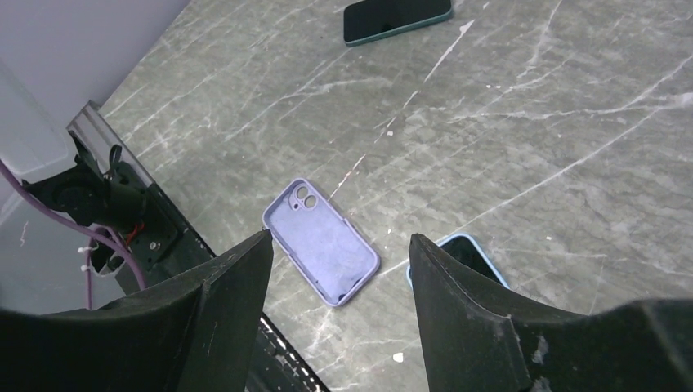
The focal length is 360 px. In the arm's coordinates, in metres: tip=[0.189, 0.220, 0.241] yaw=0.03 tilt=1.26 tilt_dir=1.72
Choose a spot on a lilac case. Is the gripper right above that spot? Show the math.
Lilac case: pixel (330, 253)
Going straight down, the gripper lands at: (433, 291)
Error right in the picture ≈ -0.110 m
Error up in the picture ≈ 0.045 m
Picture right, in the arm's axes = (cos(yaw), sin(yaw)) = (cos(0.03), sin(0.03)) = (1.000, 0.030)
Picture up, in the arm's axes = (-sin(yaw), cos(yaw)) = (-0.030, 1.000)
Move = error right × picture right + error up × picture up = -0.110 × (1.000, 0.030) + 0.045 × (-0.030, 1.000) = (-0.111, 0.042) m
Target = tip + move = (0.189, 0.220) + (-0.111, 0.042) = (0.078, 0.262) m
Length of the move = √((-0.111)² + 0.042²) = 0.119 m
Lined up (within 0.02 m)? 0.119 ≥ 0.02, so no
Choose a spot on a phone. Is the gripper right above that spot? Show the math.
Phone: pixel (378, 20)
Going straight down, the gripper lands at: (433, 291)
Error right in the picture ≈ -0.040 m
Error up in the picture ≈ 0.356 m
Picture right, in the arm's axes = (cos(yaw), sin(yaw)) = (cos(0.03), sin(0.03)) = (1.000, 0.030)
Picture up, in the arm's axes = (-sin(yaw), cos(yaw)) = (-0.030, 1.000)
Move = error right × picture right + error up × picture up = -0.040 × (1.000, 0.030) + 0.356 × (-0.030, 1.000) = (-0.051, 0.355) m
Target = tip + move = (0.189, 0.220) + (-0.051, 0.355) = (0.138, 0.575) m
Length of the move = √((-0.051)² + 0.355²) = 0.359 m
Lined up (within 0.02 m)? 0.359 ≥ 0.02, so no
